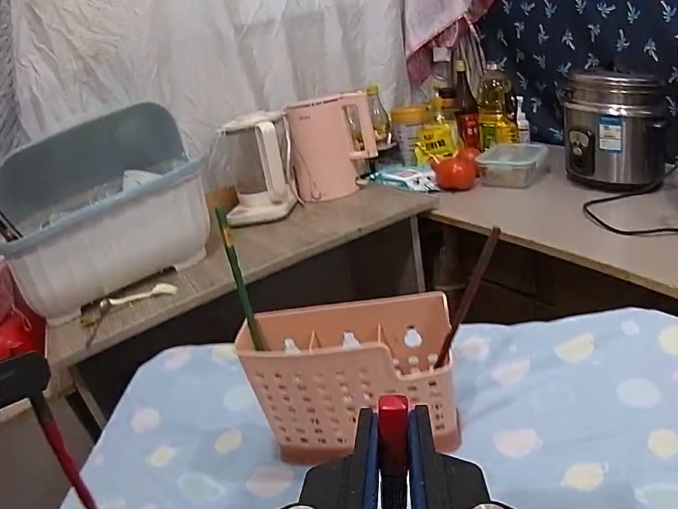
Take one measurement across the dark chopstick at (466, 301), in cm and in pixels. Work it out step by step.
Actual size ≈ 13.6 cm
Opposite edges: (437, 369), (498, 227)
Apparent size = √((498 - 437)² + (369 - 227)²) = 155 px
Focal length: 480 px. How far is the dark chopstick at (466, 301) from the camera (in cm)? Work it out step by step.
Depth = focal length × actual size / apparent size = 480 × 13.6 / 155 = 42.1 cm
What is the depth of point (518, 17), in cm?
124.6
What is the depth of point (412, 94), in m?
1.370
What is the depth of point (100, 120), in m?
0.744
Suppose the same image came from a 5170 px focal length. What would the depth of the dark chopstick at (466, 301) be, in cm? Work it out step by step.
Depth = focal length × actual size / apparent size = 5170 × 13.6 / 155 = 453.6 cm
